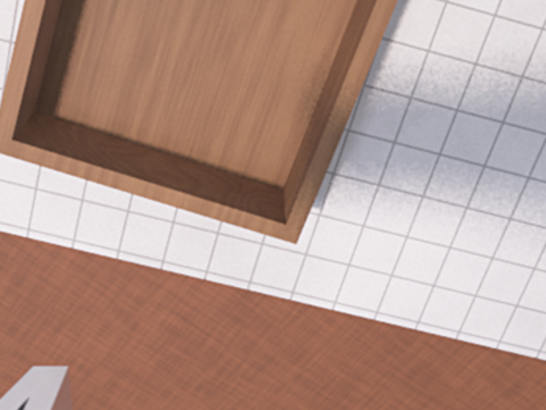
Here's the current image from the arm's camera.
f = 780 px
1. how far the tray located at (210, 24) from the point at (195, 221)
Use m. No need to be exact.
0.06 m
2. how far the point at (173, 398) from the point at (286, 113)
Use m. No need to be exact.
0.11 m
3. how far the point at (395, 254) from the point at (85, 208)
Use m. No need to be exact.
0.10 m
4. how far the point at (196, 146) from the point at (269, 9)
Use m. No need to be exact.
0.04 m
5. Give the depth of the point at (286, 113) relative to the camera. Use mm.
222 mm
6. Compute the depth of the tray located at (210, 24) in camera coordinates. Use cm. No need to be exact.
21 cm
